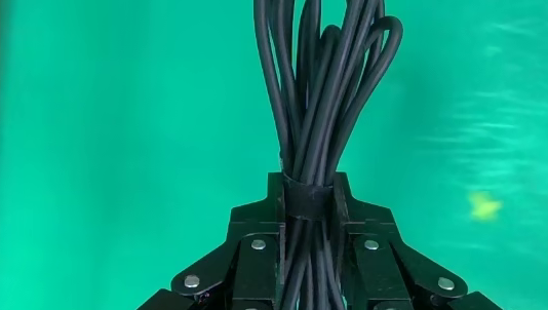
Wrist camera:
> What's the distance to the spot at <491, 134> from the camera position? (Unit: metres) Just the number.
0.231
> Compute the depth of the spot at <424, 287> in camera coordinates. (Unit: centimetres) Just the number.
10.4
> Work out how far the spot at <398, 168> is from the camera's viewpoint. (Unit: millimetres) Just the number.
248
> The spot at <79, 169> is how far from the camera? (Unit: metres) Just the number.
0.315
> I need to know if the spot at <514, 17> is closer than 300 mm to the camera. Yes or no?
yes
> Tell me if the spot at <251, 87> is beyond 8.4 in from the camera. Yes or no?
yes
